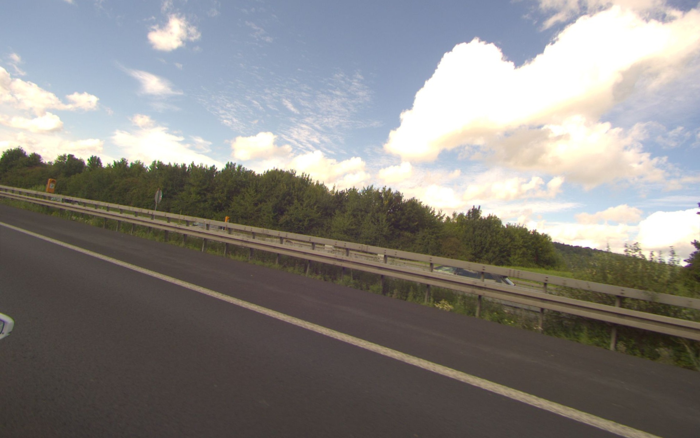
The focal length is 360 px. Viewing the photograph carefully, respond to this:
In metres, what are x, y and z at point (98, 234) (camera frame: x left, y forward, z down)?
(9.53, 13.55, 0.22)

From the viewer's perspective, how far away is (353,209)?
59771 millimetres

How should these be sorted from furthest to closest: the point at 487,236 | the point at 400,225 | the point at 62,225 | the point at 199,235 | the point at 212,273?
the point at 400,225
the point at 487,236
the point at 62,225
the point at 199,235
the point at 212,273

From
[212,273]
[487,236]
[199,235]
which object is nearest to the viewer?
[212,273]

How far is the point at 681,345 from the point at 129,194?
83911 millimetres

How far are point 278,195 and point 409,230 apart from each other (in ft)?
77.2

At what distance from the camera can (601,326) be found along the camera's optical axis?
7478mm

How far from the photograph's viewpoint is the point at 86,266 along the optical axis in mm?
7447

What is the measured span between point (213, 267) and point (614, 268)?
31.8 feet

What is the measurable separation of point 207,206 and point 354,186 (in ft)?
88.5

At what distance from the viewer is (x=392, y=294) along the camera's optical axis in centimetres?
1005

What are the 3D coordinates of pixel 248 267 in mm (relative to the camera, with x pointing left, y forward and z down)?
(2973, 10417, 1086)

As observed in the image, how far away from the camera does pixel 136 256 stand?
9827 mm

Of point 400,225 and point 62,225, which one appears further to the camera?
point 400,225

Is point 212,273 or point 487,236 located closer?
point 212,273

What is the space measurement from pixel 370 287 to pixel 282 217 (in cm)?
5167

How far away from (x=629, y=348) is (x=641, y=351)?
1.81 feet

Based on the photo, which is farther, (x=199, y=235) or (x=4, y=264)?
(x=199, y=235)

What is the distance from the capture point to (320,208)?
6288 cm

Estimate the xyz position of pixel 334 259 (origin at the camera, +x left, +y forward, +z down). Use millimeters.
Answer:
(495, 10648, 881)

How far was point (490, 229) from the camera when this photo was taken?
60892 mm

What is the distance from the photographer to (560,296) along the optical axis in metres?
7.53

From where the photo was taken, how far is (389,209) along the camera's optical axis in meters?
60.3
